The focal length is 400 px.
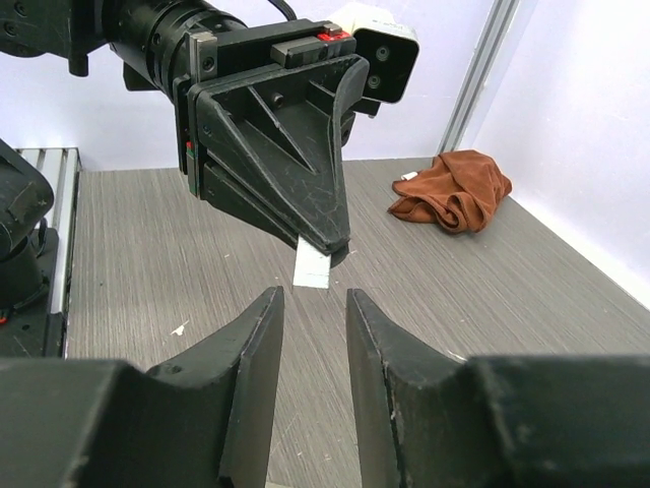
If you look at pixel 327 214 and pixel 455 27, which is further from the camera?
pixel 455 27

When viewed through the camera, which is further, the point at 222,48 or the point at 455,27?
the point at 455,27

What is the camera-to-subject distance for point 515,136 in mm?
734

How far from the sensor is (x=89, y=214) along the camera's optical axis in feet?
1.670

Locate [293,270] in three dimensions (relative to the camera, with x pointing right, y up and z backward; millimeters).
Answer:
(-32, -27, -490)

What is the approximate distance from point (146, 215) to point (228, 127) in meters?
0.417

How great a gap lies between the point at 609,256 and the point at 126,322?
67.2 centimetres

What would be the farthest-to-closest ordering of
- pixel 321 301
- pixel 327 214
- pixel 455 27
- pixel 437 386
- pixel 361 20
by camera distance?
pixel 455 27 → pixel 321 301 → pixel 361 20 → pixel 327 214 → pixel 437 386

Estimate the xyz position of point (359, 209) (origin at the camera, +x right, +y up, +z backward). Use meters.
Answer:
(0.061, 0.060, -0.619)

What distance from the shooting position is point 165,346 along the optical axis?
380mm

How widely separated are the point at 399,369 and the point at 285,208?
0.092 m

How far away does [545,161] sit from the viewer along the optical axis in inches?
26.91

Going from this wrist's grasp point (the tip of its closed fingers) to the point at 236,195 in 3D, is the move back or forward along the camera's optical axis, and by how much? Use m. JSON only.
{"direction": "forward", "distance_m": 0.026}

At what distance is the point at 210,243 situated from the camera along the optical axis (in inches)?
19.83

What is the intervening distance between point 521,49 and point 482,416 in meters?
0.832

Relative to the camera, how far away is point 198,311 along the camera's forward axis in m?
0.419

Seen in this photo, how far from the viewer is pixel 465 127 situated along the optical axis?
2.738ft

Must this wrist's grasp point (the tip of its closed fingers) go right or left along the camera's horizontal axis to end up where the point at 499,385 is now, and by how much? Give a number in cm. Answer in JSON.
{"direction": "right", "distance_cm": 1.7}

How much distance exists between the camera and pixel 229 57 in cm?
17.1

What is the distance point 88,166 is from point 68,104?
10.1 cm

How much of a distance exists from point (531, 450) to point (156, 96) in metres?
0.686

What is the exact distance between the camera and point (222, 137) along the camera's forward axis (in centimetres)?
16.0

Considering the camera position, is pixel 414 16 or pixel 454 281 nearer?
pixel 454 281

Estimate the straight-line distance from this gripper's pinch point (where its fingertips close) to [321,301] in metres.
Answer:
0.312

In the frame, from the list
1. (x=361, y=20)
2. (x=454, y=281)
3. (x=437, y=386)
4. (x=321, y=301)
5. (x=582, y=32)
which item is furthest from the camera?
(x=582, y=32)

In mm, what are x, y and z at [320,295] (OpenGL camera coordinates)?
(1, -54, -465)

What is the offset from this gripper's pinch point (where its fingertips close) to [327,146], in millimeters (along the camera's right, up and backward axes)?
(6, 63, -28)
